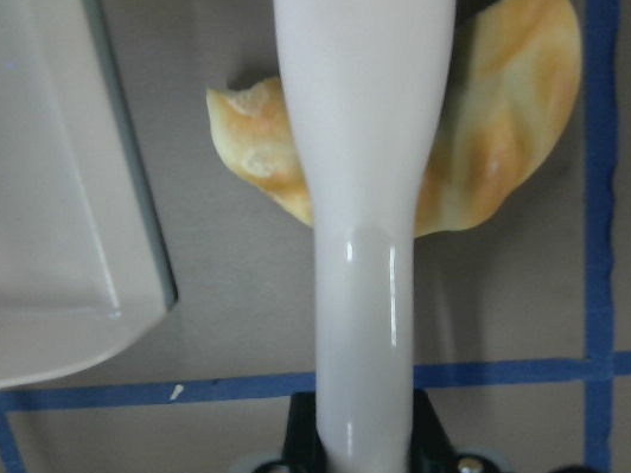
> So how far away from us is point (486, 337) in this picture? Report lengths in metres.
0.196 m.
> From the viewpoint of this shot, is point (106, 382) under 0.12 m away? (yes/no)
No.
> Quick one: point (584, 195) or point (567, 52), which is farther out from the camera?
Point (584, 195).
> In terms of distance to the camera, which is greater: point (478, 128) or point (174, 168)?
Point (174, 168).
> Tell me if point (275, 338) is beyond 0.084 m from the camera. (yes/no)
Yes.
